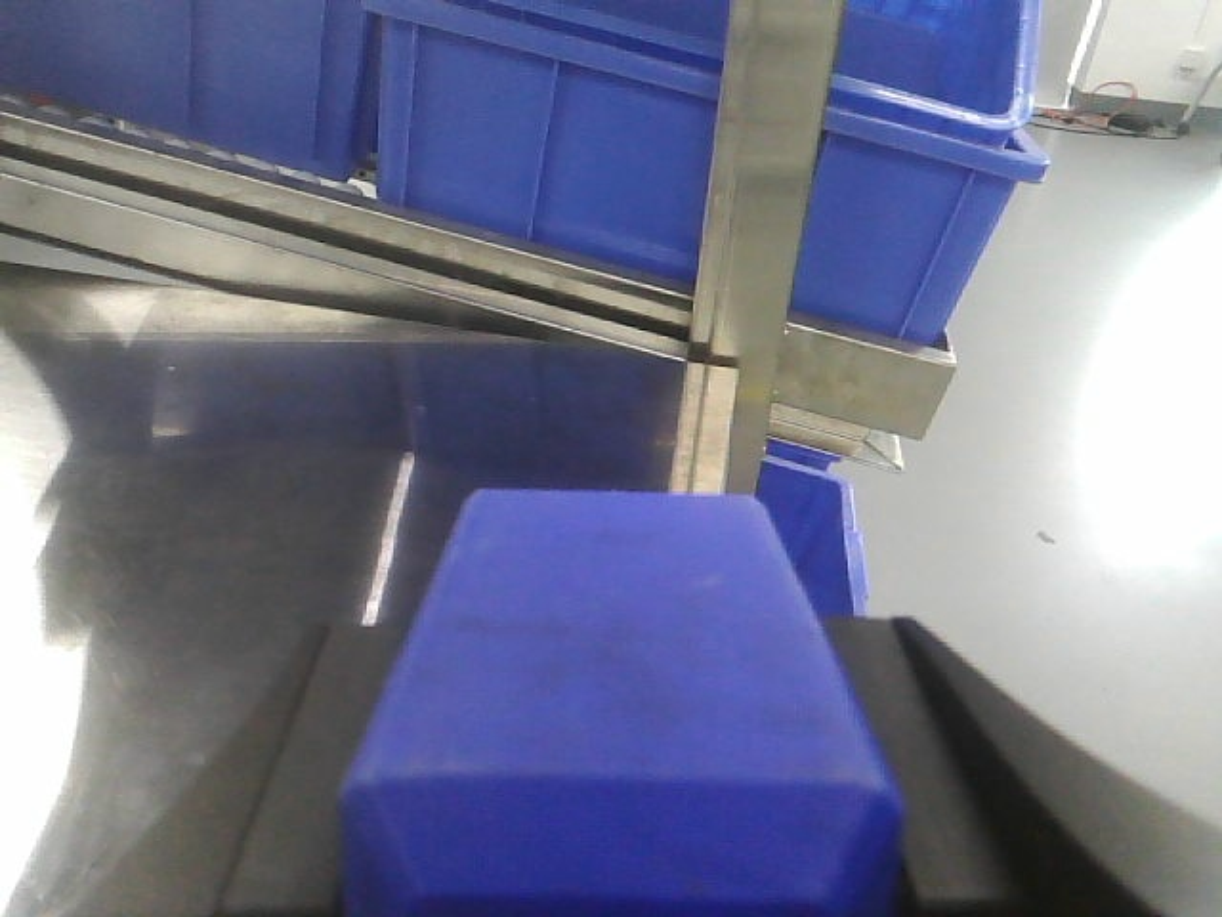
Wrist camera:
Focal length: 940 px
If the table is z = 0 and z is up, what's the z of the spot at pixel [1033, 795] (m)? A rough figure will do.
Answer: 0.24
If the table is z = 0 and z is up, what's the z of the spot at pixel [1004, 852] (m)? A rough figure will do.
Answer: 0.24
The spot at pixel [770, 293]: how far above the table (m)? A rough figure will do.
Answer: 0.06
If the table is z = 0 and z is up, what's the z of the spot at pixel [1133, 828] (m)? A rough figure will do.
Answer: 0.24
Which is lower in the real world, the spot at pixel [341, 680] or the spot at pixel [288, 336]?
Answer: spot at pixel [288, 336]
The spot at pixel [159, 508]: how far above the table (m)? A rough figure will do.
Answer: 0.00
